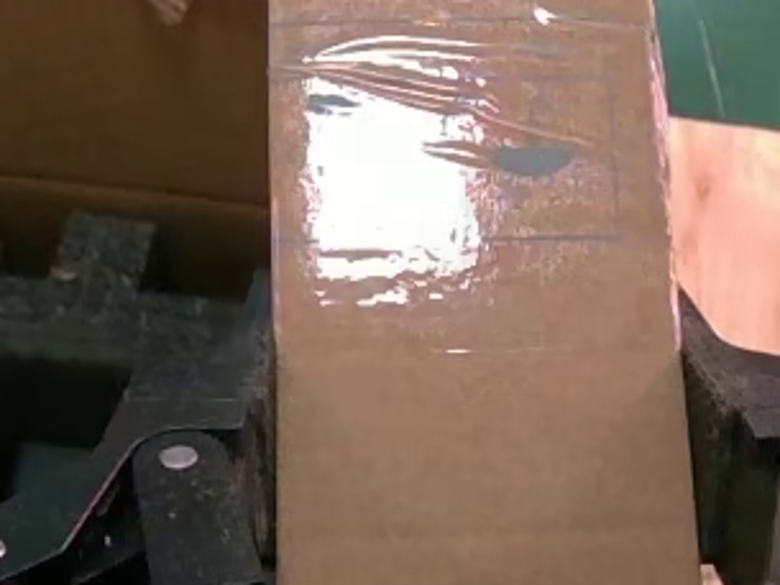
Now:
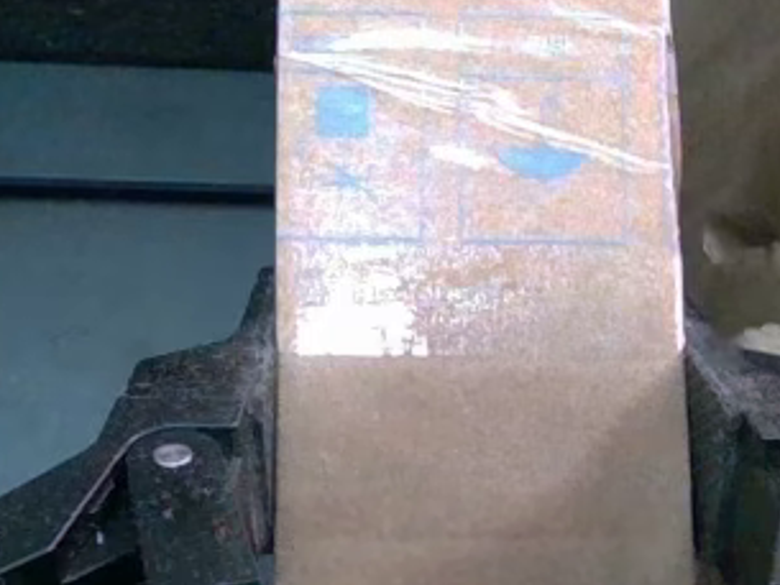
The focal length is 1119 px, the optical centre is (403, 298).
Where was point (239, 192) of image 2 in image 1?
hidden
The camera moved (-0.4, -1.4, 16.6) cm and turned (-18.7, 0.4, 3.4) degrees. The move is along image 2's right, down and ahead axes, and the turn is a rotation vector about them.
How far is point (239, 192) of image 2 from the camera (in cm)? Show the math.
Match in image 1: hidden, so can't triangulate
Depth: about 37.6 cm
